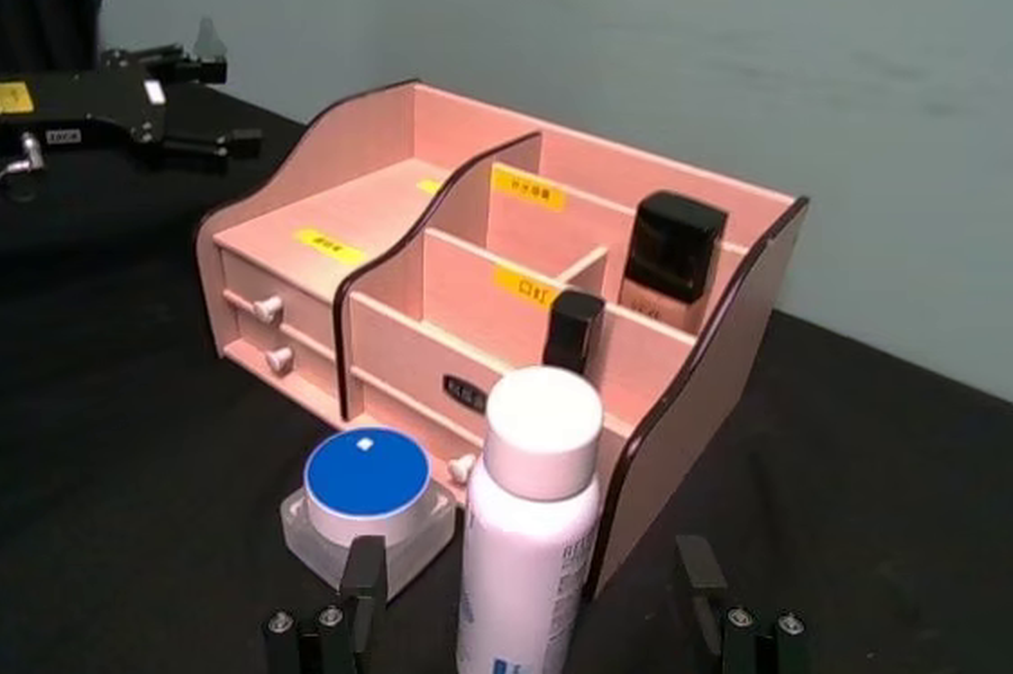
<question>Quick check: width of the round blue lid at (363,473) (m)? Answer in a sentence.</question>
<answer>The real width of the round blue lid at (363,473) is roughly 0.052m.</answer>
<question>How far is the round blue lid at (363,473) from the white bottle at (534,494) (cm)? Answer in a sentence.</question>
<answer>Measured in 3D, the distance from the round blue lid at (363,473) to the white bottle at (534,494) is 11.5cm.</answer>
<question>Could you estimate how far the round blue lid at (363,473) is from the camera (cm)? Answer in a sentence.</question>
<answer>From the lens, the round blue lid at (363,473) is about 30.3cm away.</answer>
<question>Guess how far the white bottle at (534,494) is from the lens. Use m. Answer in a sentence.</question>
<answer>The white bottle at (534,494) sits 0.211m from the camera.</answer>
